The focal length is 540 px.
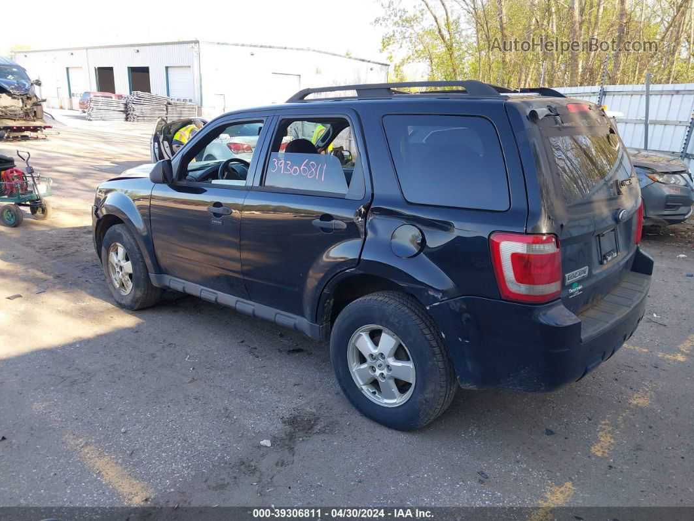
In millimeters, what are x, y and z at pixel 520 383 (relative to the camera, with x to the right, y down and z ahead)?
(919, 650, 2842)

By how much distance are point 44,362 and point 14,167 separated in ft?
19.0

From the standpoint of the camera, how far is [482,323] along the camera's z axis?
2.81 meters

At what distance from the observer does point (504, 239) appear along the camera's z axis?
8.85 ft

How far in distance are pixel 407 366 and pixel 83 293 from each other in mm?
3936

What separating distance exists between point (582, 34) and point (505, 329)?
64.6ft

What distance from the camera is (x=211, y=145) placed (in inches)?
257

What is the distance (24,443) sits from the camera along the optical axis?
10.2 feet

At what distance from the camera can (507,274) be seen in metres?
2.71

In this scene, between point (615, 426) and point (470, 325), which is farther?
point (615, 426)

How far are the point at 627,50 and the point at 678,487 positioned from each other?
18.5m

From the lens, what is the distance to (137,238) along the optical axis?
4855mm

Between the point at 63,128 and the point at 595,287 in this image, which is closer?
the point at 595,287

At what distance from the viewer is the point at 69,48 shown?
4291 centimetres

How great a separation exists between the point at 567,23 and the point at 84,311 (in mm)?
18819

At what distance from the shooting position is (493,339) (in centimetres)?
281

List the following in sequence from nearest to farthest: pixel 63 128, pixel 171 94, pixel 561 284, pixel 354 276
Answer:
pixel 561 284 < pixel 354 276 < pixel 63 128 < pixel 171 94

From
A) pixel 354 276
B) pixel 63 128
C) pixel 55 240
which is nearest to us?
pixel 354 276

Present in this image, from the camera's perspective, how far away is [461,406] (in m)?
3.57

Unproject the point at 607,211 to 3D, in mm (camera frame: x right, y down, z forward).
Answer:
(1554, -292, 3189)

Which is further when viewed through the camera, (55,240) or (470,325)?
(55,240)

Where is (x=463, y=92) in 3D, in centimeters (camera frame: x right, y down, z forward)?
(75, -108, 345)

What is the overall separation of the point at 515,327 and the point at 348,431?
124cm
